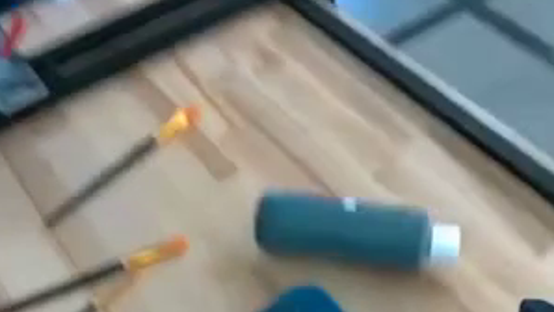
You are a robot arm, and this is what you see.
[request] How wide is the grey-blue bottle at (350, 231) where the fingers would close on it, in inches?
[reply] 1.9 in
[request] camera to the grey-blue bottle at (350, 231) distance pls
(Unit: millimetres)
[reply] 476 mm
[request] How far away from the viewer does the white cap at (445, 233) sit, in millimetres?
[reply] 477 mm
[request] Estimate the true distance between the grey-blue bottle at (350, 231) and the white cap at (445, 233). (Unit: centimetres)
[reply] 7.4 cm
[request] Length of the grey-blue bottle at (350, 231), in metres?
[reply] 0.162 m
